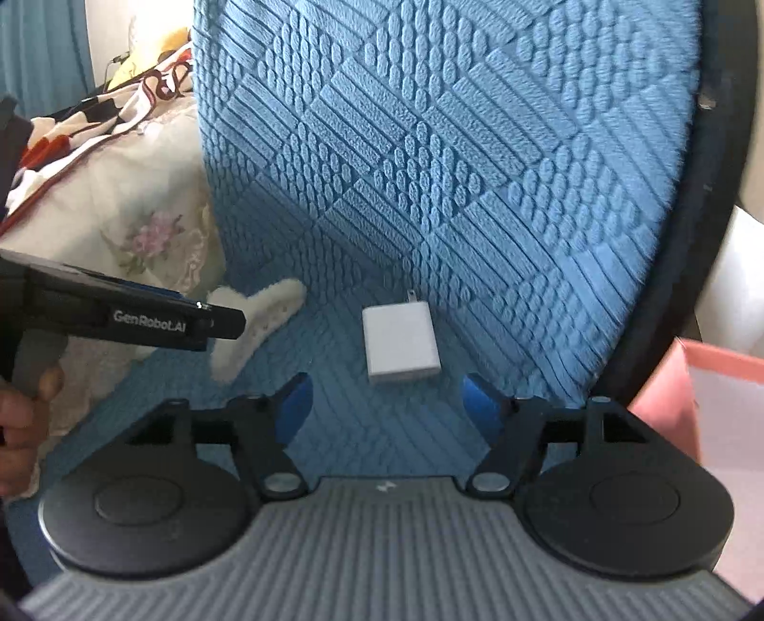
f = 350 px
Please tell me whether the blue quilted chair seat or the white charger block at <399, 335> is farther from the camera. The white charger block
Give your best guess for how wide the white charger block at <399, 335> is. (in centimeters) 5.0 centimetres
